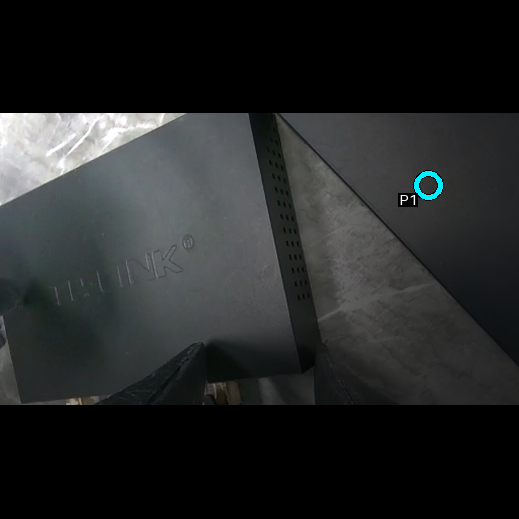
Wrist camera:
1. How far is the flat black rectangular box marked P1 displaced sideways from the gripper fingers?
49 mm right
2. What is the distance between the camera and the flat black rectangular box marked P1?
113 mm
